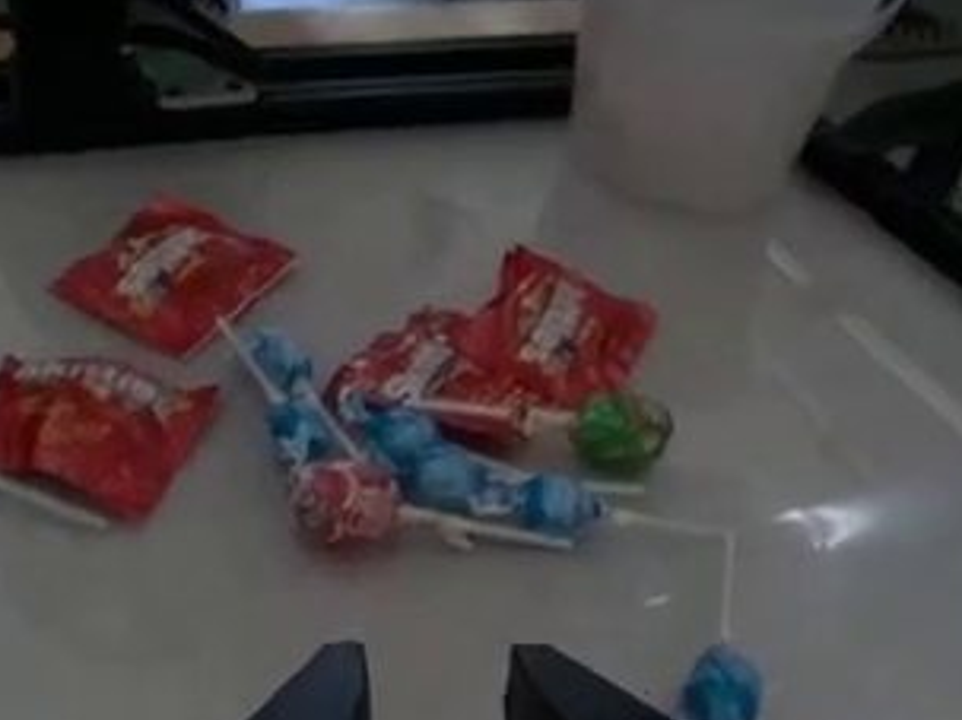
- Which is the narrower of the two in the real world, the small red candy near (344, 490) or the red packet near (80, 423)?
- the small red candy
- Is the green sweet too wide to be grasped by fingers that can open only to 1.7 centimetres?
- yes
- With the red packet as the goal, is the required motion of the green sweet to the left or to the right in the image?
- left
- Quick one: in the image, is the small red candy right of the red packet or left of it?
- right
